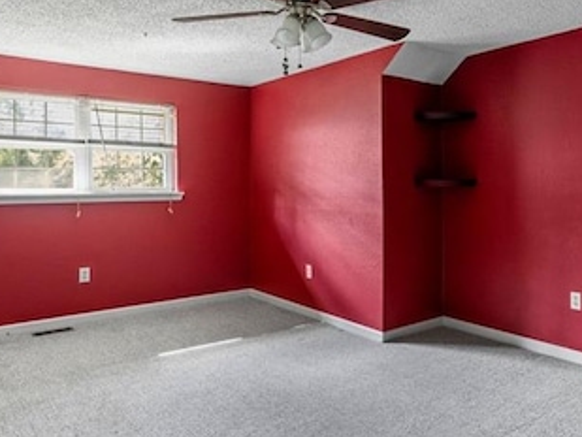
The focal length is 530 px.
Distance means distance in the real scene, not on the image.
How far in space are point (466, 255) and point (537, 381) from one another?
1.25 m

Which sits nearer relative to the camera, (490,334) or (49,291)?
(490,334)

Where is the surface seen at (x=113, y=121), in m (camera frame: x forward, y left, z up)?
(5.05, 1.57, 0.91)

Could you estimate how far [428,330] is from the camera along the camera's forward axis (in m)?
4.27

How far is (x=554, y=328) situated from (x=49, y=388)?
10.6ft

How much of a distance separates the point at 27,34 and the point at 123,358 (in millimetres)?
2328

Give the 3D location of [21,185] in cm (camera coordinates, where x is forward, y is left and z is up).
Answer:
(471, 217, 29)

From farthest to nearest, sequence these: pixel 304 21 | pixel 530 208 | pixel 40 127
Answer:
pixel 40 127 → pixel 530 208 → pixel 304 21

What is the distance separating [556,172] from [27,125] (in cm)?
422

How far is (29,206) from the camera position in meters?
4.69

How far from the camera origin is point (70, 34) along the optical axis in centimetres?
380

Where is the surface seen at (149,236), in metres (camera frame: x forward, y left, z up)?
(5.20, 1.28, -0.15)

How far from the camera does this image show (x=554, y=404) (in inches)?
110

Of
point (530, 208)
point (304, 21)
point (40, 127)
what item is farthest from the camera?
point (40, 127)

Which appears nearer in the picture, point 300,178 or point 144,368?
point 144,368

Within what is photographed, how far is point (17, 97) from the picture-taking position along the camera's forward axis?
4.64 m

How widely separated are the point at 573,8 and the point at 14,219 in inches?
174

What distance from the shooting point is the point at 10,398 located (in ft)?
10.9

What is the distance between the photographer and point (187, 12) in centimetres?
320

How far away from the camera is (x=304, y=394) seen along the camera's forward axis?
3.11 m

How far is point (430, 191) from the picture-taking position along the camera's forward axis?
14.1ft

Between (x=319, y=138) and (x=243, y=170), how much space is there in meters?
1.26

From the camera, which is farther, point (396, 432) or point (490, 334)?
point (490, 334)
